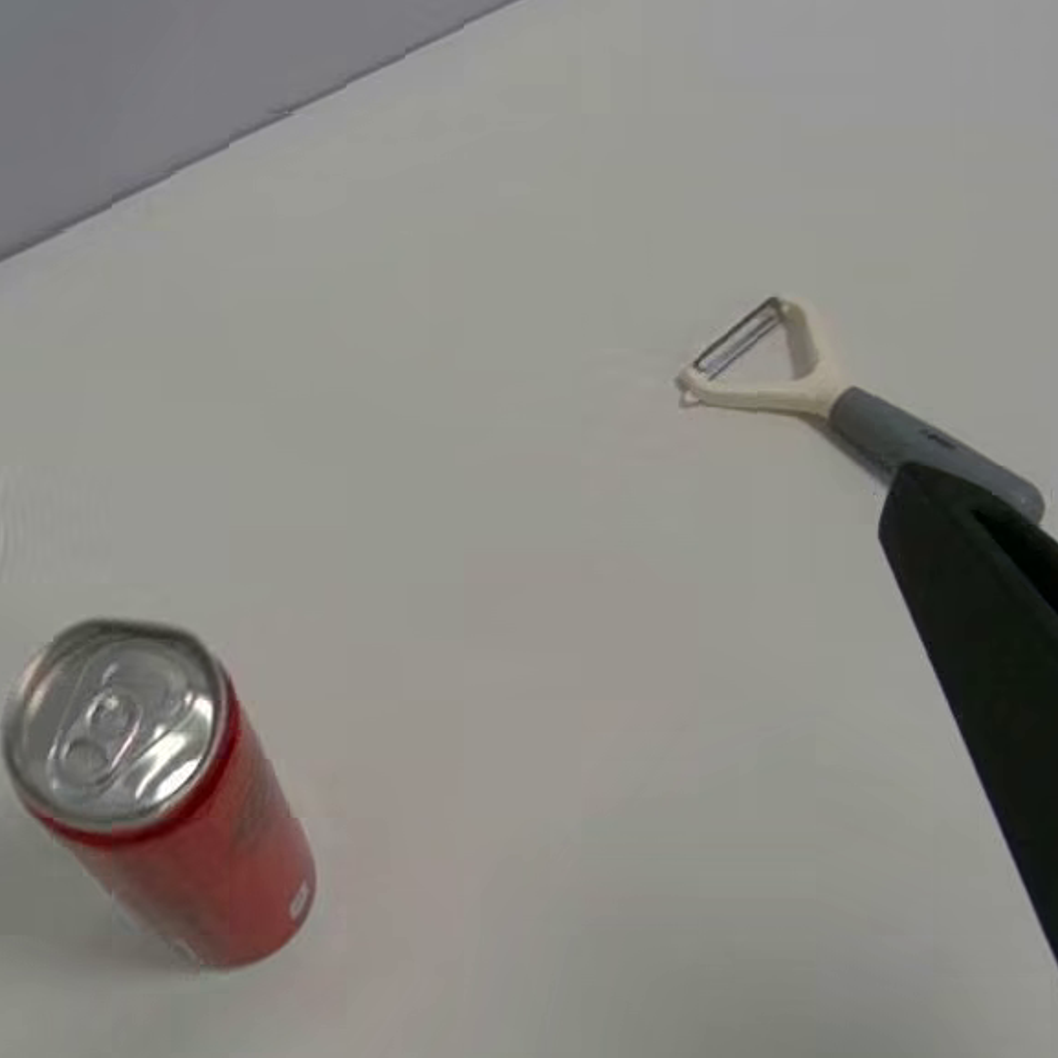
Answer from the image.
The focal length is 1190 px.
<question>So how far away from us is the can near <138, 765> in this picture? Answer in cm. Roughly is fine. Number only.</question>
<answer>28</answer>
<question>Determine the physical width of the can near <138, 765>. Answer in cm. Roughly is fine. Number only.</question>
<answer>5</answer>
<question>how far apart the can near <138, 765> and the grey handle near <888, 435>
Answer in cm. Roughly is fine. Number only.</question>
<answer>32</answer>
